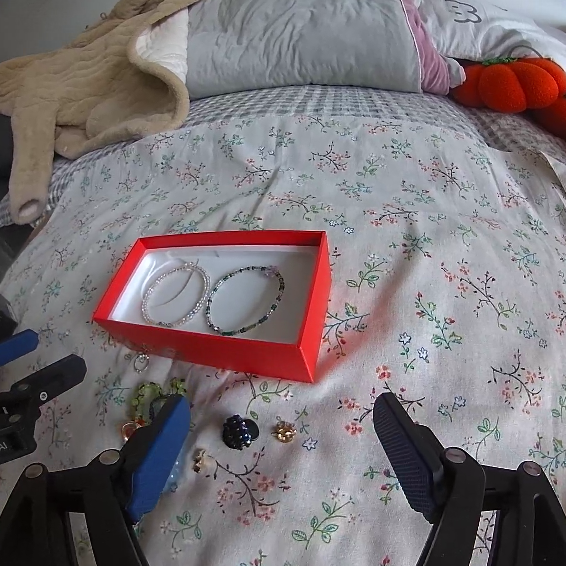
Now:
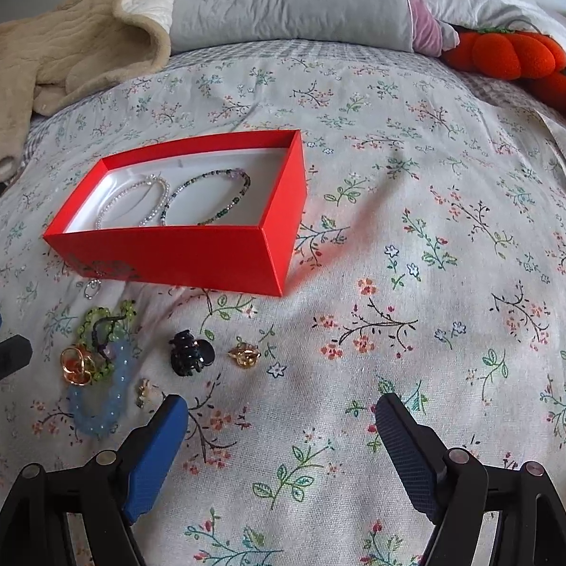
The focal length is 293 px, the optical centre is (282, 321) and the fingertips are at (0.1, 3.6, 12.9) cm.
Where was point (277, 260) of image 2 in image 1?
[309, 358]
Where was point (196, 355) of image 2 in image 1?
[246, 436]
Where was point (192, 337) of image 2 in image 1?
[241, 420]
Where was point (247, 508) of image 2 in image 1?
[287, 548]
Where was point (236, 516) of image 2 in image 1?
[278, 555]
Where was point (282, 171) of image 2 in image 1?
[314, 279]
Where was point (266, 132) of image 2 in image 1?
[296, 231]
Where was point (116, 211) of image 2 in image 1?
[160, 296]
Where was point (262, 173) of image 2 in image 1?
[294, 273]
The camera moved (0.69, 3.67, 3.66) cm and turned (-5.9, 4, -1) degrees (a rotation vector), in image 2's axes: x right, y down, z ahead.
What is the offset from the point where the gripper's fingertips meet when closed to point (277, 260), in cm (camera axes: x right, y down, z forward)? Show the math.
In image 1: (309, 358)
Lens distortion: small
Without the rotation = (309, 358) rotated by (5.9, -4, 1) degrees = (288, 328)
Parallax in y = 328 - 260 = 68 px
Pixels from centre = 328 - 321 = 7 px
Depth = (focal length * move down - pixels from centre * move ahead) / parallax = (293 * 3.67 - 7 * 3.66) / 68 = (1075.31 - 25.62) / 68 = 1049.69 / 68 = 15.4 cm
Right of the camera = (x - centre x) * depth / focal length = (277 - 282) * 15.4 / 293 = -0.3 cm
Down from the camera = (y - centre y) * depth / focal length = (260 - 321) * 15.4 / 293 = -3.2 cm
From the fingertips = (right, down, depth) - fingertips = (-0.3, -3.2, 15.4) - (0.1, 3.6, 12.9) = (-0.4, -6.8, 2.5) cm
Between the fingers? no
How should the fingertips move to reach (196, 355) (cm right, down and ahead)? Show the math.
In image 1: (246, 436)
Lens distortion: too large to triangulate
Depth: about 14.5 cm
Right of the camera: about -4.4 cm
Down from the camera: about 1.8 cm
From the fingertips = (right, down, depth) - fingertips = (-4.4, 1.8, 14.5) - (0.1, 3.6, 12.9) = (-4.5, -1.8, 1.6) cm
Between the fingers? no
